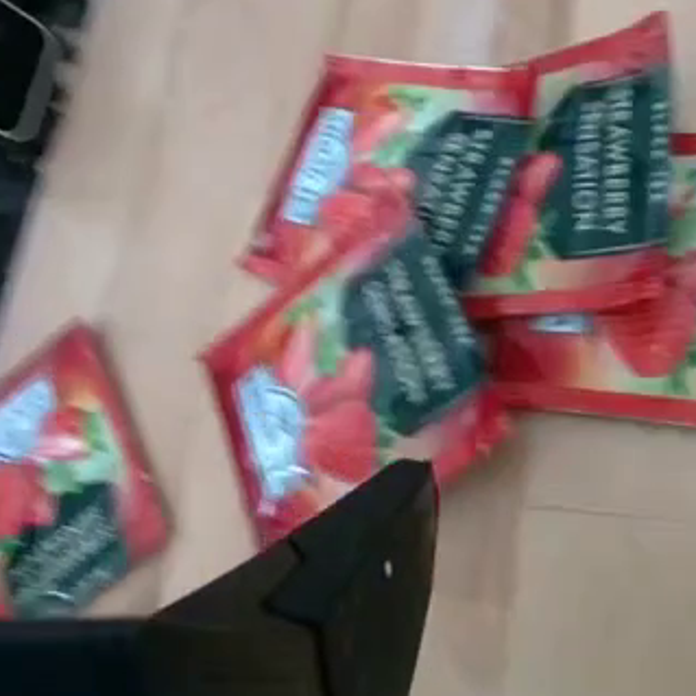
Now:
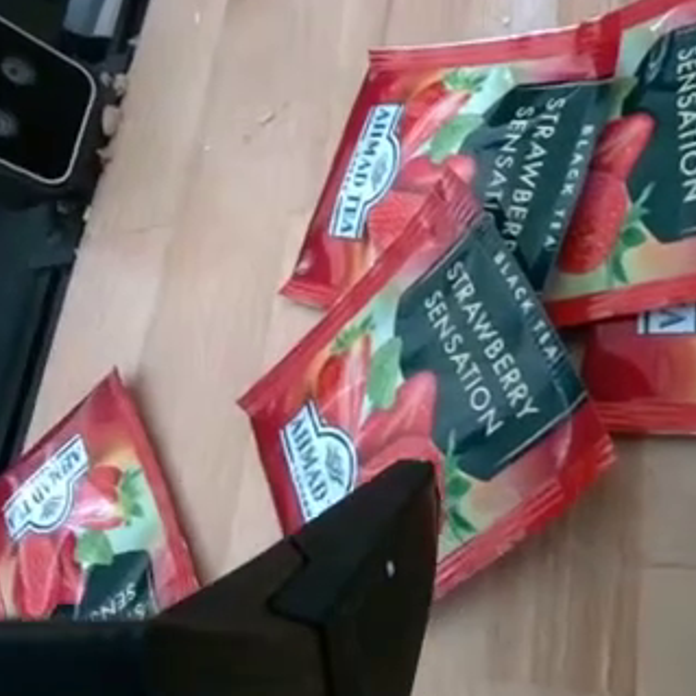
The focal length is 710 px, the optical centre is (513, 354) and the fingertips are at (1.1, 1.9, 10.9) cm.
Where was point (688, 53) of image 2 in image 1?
[590, 107]
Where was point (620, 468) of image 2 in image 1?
[514, 433]
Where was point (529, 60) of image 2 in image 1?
[464, 90]
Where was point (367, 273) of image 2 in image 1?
[316, 258]
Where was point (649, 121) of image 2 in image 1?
[555, 160]
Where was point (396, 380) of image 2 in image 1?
[338, 353]
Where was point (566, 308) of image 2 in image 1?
[480, 304]
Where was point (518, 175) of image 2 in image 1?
[447, 191]
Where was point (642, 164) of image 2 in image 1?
[547, 195]
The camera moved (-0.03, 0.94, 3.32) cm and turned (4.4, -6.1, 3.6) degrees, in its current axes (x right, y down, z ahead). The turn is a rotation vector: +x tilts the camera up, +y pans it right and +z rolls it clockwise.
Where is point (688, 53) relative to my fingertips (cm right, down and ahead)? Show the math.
In image 1: (590, 107)
Lens distortion: small
Without the rotation = (590, 107) rotated by (-4.4, 6.1, -3.6) degrees = (651, 157)
Parallax in y = 157 - 53 = 104 px
Pixels from centre = 157 - 354 = -197 px
Depth = (focal length * move down - pixels from centre * move ahead) / parallax = (710 * 0.94 - (-197) * 3.32) / 104 = (667.4 - (-654.04)) / 104 = 1321.44 / 104 = 12.7 cm
Right of the camera = (x - centre x) * depth / focal length = (688 - 513) * 12.7 / 710 = 3.1 cm
Down from the camera = (y - centre y) * depth / focal length = (53 - 354) * 12.7 / 710 = -5.4 cm
Offset = (right, down, depth) - fingertips = (3.1, -5.4, 12.7) - (1.1, 1.9, 10.9) = (2.0, -7.3, 1.8) cm
Between the fingers? no
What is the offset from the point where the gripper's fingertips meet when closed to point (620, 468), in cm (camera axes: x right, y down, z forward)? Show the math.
In image 1: (514, 433)
Lens distortion: small
Without the rotation = (514, 433) rotated by (-4.4, 6.1, -3.6) degrees = (597, 487)
Parallax in x = 597 - 620 = -23 px
Pixels from centre = 597 - 513 = 84 px
Depth = (focal length * move right - pixels from centre * move ahead) / parallax = (710 * (-0.03) - 84 * 3.32) / (-23) = (-21.3 - 278.88) / (-23) = -300.18 / (-23) = 13.1 cm
Right of the camera = (x - centre x) * depth / focal length = (620 - 513) * 13.1 / 710 = 2.0 cm
Down from the camera = (y - centre y) * depth / focal length = (468 - 354) * 13.1 / 710 = 2.1 cm
Offset = (right, down, depth) - fingertips = (2.0, 2.1, 13.1) - (1.1, 1.9, 10.9) = (0.9, 0.2, 2.2) cm
Between the fingers? no
